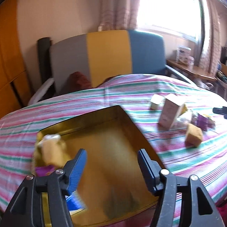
Of the surface at 131,206 and the gold tray at 86,120, the more distant from the viewpoint is the gold tray at 86,120.
Of the surface at 60,136 and the surface at 91,157, the more distant from the viewpoint is the surface at 60,136.
The depth at the surface at 48,149 is 20.7 centimeters.
In the comparison between the surface at 109,70 and the surface at 150,100, the closer to the camera is the surface at 150,100.
The straight-line distance between the gold tray at 86,120 and the surface at 150,100 is 27.8 centimeters.
